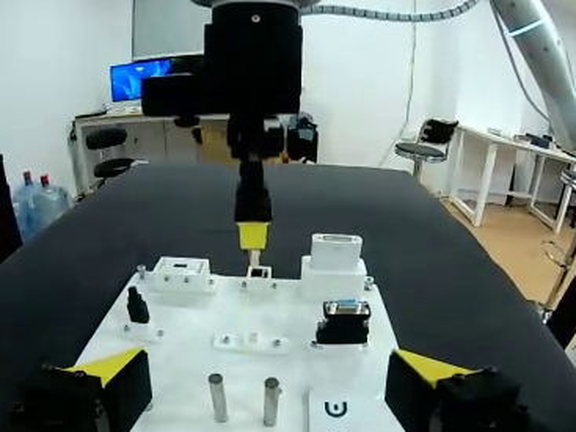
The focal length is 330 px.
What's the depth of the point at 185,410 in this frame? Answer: It's roughly 175mm from the lens.
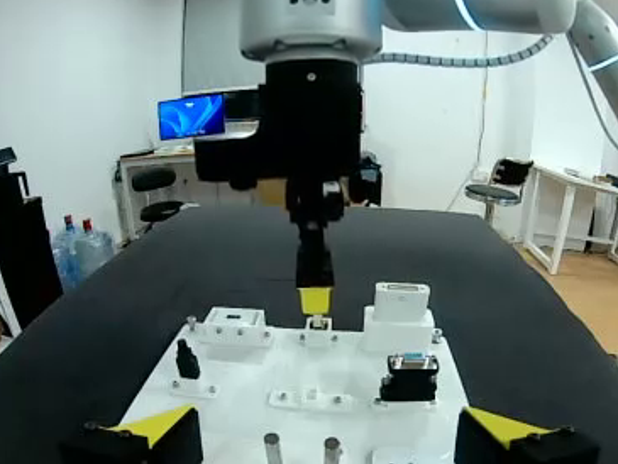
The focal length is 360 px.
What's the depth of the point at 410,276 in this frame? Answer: It's roughly 460mm from the lens.
